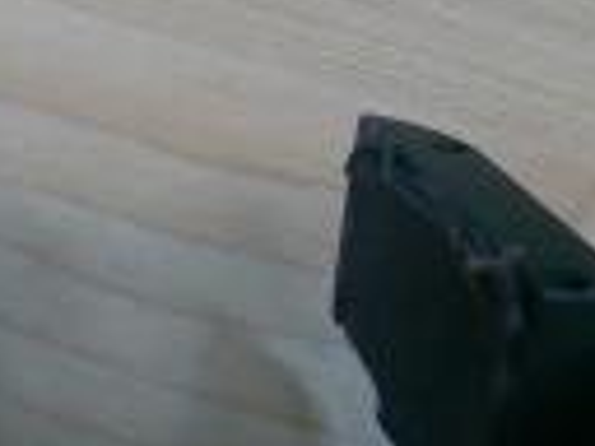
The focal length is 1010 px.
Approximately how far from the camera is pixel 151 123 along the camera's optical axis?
0.433 ft

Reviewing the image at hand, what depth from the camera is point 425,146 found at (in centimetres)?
9.6

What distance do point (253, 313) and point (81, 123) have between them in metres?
0.033

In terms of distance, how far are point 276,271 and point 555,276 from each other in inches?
2.09

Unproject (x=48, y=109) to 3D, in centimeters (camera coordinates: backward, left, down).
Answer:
(-12.8, 3.2, -1.5)

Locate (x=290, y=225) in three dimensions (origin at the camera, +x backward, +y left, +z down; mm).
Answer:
(-131, 1, 0)

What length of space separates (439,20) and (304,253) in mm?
47

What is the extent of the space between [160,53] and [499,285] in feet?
0.242

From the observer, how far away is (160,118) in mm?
133

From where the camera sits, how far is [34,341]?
112 mm

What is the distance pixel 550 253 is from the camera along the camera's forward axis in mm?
80

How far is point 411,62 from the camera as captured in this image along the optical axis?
15.0 centimetres

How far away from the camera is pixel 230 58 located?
0.141m

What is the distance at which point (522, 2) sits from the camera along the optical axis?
0.163 metres

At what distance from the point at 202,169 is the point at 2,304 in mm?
32

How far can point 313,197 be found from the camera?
13.4 centimetres

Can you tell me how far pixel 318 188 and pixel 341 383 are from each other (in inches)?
1.03

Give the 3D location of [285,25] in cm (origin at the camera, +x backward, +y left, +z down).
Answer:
(-14.7, 0.2, -2.8)
